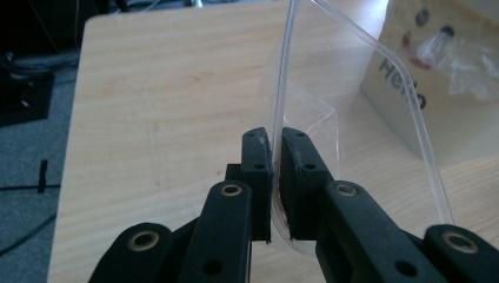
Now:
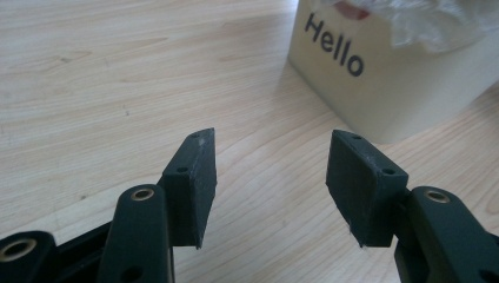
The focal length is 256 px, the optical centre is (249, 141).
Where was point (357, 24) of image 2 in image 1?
[423, 71]
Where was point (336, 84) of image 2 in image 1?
[400, 113]
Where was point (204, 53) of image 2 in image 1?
[293, 79]
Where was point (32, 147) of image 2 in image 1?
[184, 137]
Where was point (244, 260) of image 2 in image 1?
hidden
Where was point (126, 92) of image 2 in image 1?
[239, 105]
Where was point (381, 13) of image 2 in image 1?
[443, 70]
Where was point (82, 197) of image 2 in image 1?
[218, 173]
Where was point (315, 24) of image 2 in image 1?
[389, 66]
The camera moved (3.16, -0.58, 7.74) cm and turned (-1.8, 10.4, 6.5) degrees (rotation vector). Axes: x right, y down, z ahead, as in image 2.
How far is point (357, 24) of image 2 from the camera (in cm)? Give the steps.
Same point in image 1: (423, 71)
Lens distortion: small
Corrected for the turn = (423, 71) rotated by (1.8, -10.4, -6.5) degrees = (355, 54)
Parallax in y = 54 − 24 = 30 px
Pixels from centre = 54 − 141 = -87 px
Depth = (focal length × move down − pixels from centre × move ahead) / parallax = (256 × (-0.58) − (-87) × 7.74) / 30 = (-148.48 − (-673.38)) / 30 = 524.9 / 30 = 17.5 cm
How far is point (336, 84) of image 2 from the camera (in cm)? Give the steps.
Same point in image 1: (400, 113)
Lens distortion: small
Corrected for the turn = (400, 113) rotated by (1.8, -10.4, -6.5) degrees = (339, 94)
Parallax in y = 94 − 84 = 10 px
Pixels from centre = 94 − 141 = -47 px
Depth = (focal length × move down − pixels from centre × move ahead) / parallax = (256 × (-0.58) − (-47) × 7.74) / 10 = (-148.48 − (-363.78)) / 10 = 215.3 / 10 = 21.5 cm
